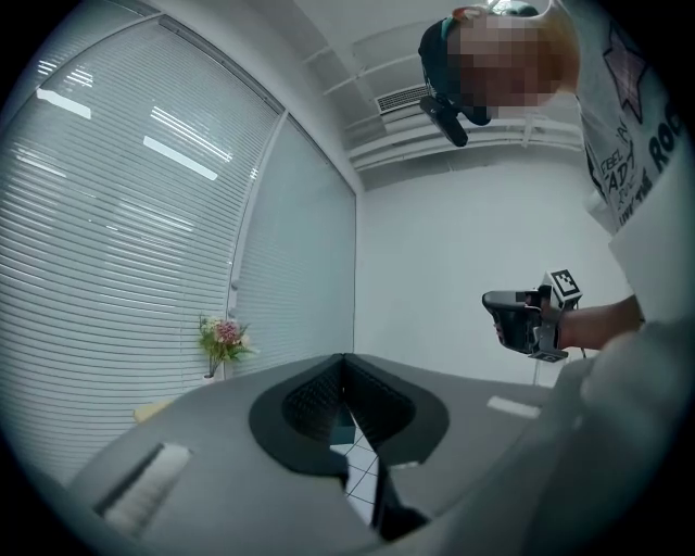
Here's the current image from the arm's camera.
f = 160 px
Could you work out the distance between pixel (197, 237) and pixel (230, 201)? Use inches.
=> 8.2 inches
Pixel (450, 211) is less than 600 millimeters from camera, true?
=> No
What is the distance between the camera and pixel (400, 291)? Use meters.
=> 1.473 meters
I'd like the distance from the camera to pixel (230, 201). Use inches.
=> 21.7 inches
